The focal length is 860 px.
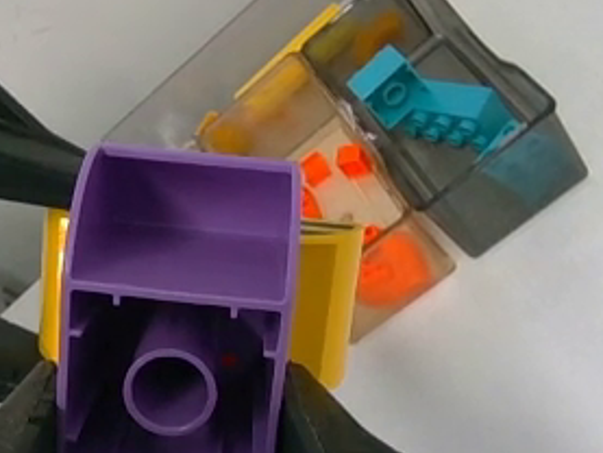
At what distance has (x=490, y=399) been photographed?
0.426 m

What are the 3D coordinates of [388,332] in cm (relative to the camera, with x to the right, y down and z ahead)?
(4.6, 5.7, 47.4)

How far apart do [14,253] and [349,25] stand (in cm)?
39.7

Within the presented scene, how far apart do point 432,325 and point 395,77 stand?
0.447ft

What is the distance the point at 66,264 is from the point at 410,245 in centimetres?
34.4

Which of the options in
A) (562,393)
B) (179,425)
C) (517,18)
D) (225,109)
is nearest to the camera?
(179,425)

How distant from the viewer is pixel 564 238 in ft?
1.464

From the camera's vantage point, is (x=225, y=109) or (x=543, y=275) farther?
(x=225, y=109)

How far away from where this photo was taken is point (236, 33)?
580mm

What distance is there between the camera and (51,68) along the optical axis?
0.673 m

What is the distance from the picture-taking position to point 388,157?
490mm

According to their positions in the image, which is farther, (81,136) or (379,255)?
(81,136)

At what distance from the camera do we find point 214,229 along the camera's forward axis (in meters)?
0.136

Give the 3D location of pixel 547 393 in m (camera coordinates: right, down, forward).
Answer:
(0.112, 0.077, 0.413)

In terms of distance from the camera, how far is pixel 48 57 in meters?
0.665

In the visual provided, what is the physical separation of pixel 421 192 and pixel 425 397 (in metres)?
0.124

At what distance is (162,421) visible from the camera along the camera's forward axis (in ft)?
0.387

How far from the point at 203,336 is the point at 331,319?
4.7 cm

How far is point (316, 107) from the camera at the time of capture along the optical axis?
0.566m

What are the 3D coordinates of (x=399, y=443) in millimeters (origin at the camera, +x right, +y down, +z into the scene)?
(48, 110, 441)

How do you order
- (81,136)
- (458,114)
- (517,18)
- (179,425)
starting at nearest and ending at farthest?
1. (179,425)
2. (458,114)
3. (517,18)
4. (81,136)

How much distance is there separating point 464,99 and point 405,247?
0.090 metres

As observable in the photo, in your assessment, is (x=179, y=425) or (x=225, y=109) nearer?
(x=179, y=425)
